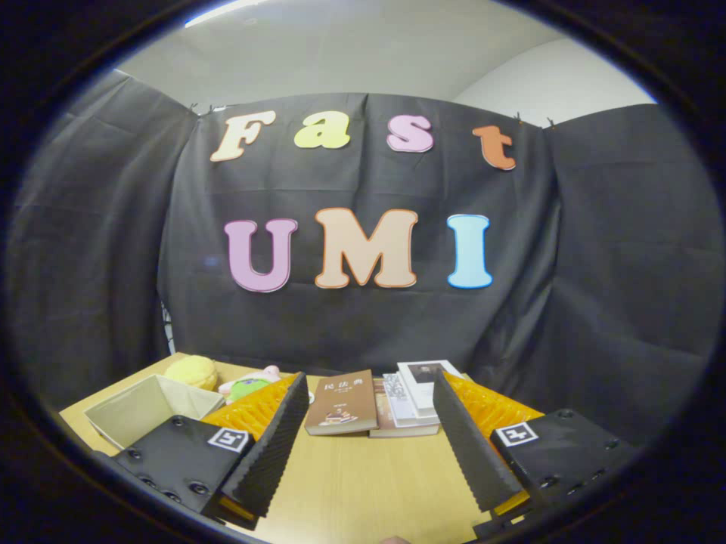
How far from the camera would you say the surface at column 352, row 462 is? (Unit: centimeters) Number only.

35.5

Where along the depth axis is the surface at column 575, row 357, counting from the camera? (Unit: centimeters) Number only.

58.6

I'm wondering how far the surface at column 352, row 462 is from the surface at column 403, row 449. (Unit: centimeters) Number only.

11.8

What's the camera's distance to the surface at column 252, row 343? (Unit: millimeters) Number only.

911

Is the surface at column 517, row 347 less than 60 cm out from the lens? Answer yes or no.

no

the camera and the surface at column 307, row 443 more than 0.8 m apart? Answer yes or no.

no

